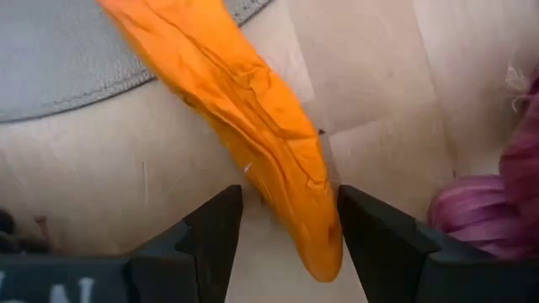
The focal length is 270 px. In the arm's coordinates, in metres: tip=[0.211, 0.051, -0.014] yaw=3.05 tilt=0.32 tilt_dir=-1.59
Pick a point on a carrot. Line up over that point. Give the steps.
Carrot: at (252, 143)
Spot straight below the gripper: (295, 197)
Gap right in the picture ≈ -0.016 m
Gap up in the picture ≈ 0.022 m
Picture right, in the arm's axes = (cos(yaw), sin(yaw)) = (cos(3.05), sin(3.05)) = (-0.996, 0.091)
Picture up, in the arm's axes = (-sin(yaw), cos(yaw)) = (-0.091, -0.996)
Move = gap right · picture right + gap up · picture up = -0.016 · (-0.996, 0.091) + 0.022 · (-0.091, -0.996) = (0.014, -0.023) m
New position = tip + move = (0.211, 0.051) + (0.014, -0.023) = (0.225, 0.028) m
Length of the move = √(0.014² + (-0.023)²) = 0.027 m
Lined up before the move (within 0.02 m)? 0.027 ≥ 0.02, so no
